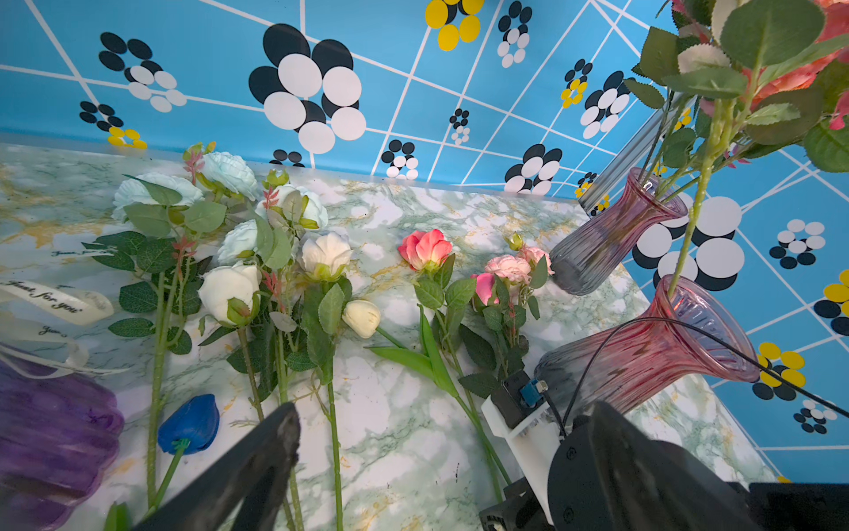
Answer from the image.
To drag a selection box from the center of the blue flower at pixel [193, 423] to the center of the pink flower at pixel [426, 249] in top-origin pixel coordinates, would the y displacement be negative or positive?
A: positive B: negative
B
If the robot visits the blue flower at pixel [193, 423] first and then the pink flower at pixel [426, 249], which way does it travel between them, left or right?
A: left B: right
B
Is the left half of the image free of the blue flower at pixel [193, 423]?
A: yes B: no
B
